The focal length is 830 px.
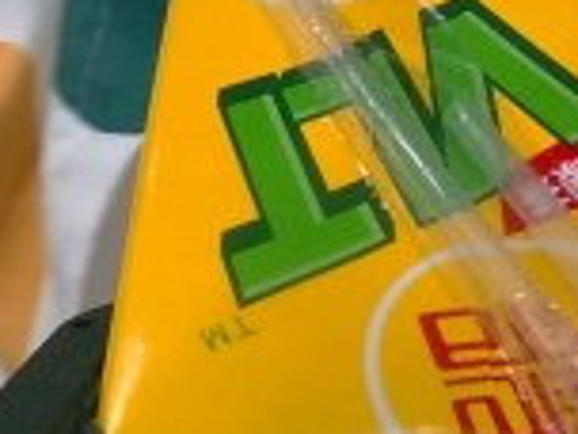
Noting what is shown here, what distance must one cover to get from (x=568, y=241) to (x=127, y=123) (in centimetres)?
11.1

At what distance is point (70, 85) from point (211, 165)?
0.320 feet

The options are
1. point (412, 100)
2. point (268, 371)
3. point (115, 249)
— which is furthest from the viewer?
point (115, 249)

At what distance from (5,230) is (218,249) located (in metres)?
0.13

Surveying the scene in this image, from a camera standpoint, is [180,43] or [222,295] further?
[180,43]

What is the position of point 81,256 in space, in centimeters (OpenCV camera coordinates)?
(-4.0, 0.8, 16.3)

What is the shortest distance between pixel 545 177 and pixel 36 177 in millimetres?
143

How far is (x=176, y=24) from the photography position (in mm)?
114

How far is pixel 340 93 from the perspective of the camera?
0.10 m

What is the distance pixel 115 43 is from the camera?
0.18 meters

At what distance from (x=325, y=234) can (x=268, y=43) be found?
33mm

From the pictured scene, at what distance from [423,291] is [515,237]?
1.2 centimetres

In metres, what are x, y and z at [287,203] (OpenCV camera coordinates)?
(0.000, -0.001, 0.090)

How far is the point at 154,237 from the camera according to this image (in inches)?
3.49

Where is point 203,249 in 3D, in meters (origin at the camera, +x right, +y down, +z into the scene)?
(-0.009, 0.004, 0.087)

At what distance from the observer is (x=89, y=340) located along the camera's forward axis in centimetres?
8.9

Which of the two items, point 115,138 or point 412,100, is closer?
point 412,100

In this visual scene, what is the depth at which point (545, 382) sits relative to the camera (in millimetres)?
75

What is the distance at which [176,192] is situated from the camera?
0.303 ft

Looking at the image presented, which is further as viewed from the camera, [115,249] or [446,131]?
[115,249]

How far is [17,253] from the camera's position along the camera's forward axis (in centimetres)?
20.5

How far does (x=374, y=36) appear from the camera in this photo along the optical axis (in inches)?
4.35

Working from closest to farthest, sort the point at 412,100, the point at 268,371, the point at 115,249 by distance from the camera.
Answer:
the point at 268,371 → the point at 412,100 → the point at 115,249
